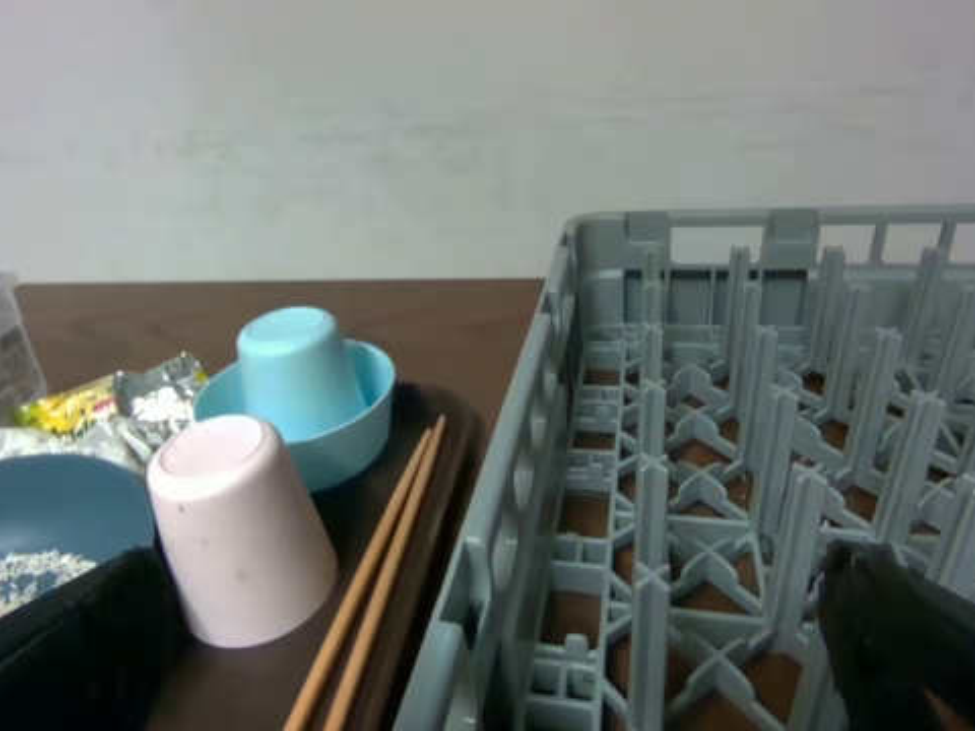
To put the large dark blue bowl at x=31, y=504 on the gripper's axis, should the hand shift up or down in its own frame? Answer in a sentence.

For pointing at the large dark blue bowl at x=31, y=504, the required vertical shift in the end effector's frame is down.

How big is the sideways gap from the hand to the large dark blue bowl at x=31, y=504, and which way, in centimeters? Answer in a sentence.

Laterally, the large dark blue bowl lies away from the gripper tips by 23.5 cm to the left.

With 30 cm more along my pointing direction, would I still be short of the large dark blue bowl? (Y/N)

N

